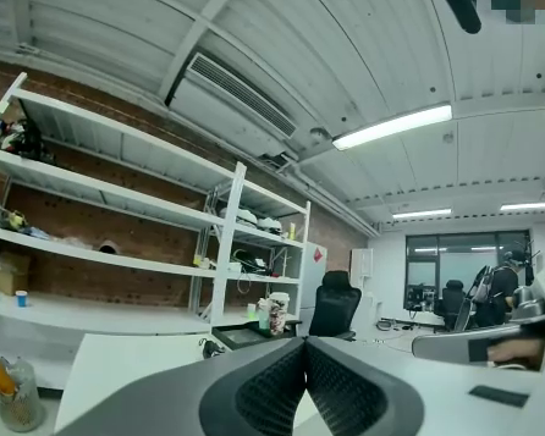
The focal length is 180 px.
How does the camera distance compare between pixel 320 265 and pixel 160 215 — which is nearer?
pixel 160 215

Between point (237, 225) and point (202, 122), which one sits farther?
point (202, 122)

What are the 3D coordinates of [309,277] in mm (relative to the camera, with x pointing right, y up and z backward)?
(459, -747, -2186)

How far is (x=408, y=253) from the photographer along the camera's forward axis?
4.346 meters

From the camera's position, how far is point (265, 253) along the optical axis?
8.234 ft

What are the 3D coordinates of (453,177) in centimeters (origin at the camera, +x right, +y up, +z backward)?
(294.9, 80.7, -222.3)

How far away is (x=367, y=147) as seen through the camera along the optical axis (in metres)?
2.318

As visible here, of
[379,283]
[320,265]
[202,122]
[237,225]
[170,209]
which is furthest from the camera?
[379,283]

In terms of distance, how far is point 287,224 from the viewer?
294.6 cm

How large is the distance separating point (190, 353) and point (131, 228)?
152.0 centimetres

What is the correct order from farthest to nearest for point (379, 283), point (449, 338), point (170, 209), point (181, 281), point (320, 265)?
1. point (379, 283)
2. point (320, 265)
3. point (181, 281)
4. point (170, 209)
5. point (449, 338)

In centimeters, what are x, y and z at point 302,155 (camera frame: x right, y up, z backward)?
(41.6, 91.2, -263.4)

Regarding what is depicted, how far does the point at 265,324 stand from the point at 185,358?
1.389 ft

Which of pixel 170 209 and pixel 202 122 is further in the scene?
pixel 202 122

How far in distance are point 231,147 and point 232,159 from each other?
21.5cm

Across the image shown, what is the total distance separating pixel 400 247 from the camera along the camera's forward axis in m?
4.518

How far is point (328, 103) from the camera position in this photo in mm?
1838

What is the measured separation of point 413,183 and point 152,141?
11.982 ft

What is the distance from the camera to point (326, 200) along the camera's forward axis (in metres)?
3.297

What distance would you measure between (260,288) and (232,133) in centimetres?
196.9

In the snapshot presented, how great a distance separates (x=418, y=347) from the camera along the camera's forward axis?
11.2 centimetres

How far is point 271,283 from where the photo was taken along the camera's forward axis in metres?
2.397

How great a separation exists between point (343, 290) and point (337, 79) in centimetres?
205.0
